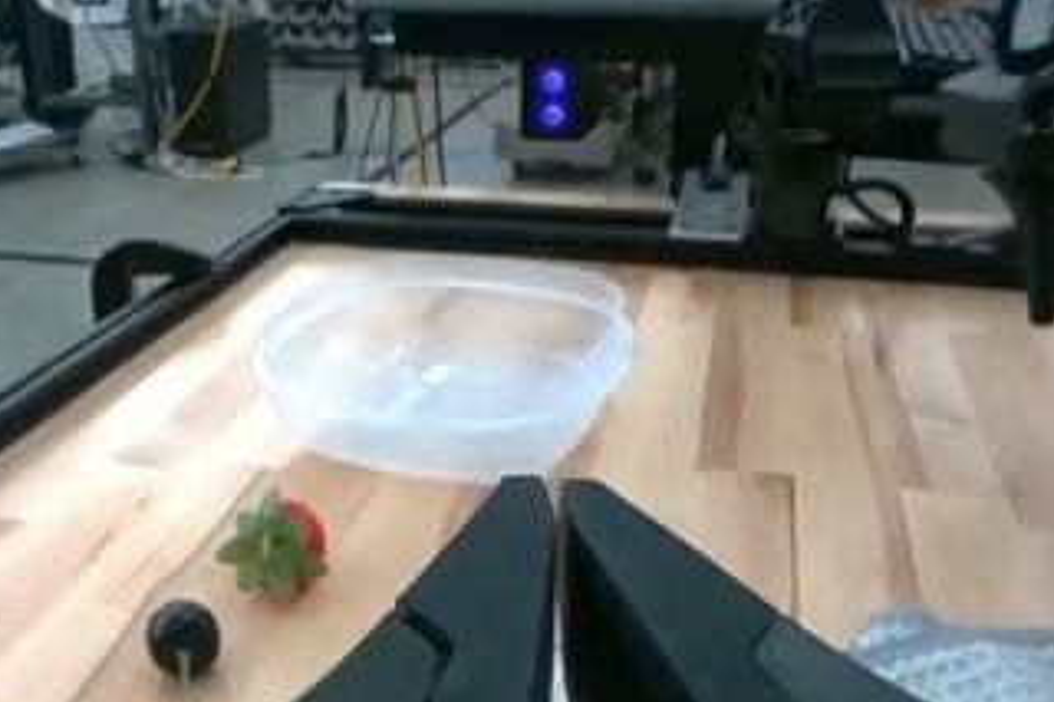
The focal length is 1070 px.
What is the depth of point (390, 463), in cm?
48.0
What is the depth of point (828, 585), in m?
0.397
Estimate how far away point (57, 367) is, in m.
0.562
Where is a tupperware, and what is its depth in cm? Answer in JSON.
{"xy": [446, 367], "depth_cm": 56.9}
